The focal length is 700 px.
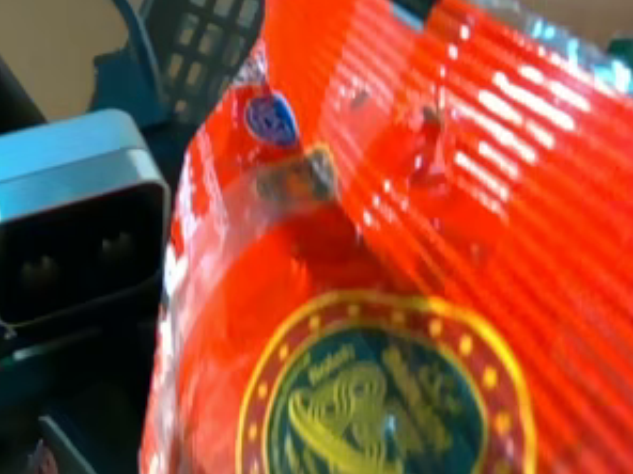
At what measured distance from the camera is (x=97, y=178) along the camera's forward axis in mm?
137

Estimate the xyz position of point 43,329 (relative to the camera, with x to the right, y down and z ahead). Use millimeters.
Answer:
(-70, 24, 171)

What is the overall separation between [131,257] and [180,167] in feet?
0.08

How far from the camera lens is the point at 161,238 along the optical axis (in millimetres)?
156

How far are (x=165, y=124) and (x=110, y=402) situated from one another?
0.224ft

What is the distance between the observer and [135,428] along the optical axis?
0.527 feet

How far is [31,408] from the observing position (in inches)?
6.36

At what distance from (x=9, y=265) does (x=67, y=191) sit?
2.0 centimetres

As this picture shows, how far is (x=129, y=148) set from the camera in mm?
142

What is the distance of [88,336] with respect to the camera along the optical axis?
17.8cm

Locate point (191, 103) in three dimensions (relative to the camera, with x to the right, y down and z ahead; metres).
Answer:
(-0.111, -0.117, 0.601)

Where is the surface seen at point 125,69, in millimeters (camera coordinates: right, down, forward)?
(-46, -40, 163)

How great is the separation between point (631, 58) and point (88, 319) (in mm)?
374

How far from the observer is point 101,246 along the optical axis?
0.484 feet

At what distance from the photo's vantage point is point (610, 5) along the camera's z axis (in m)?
0.47

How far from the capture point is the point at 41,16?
2.940 feet
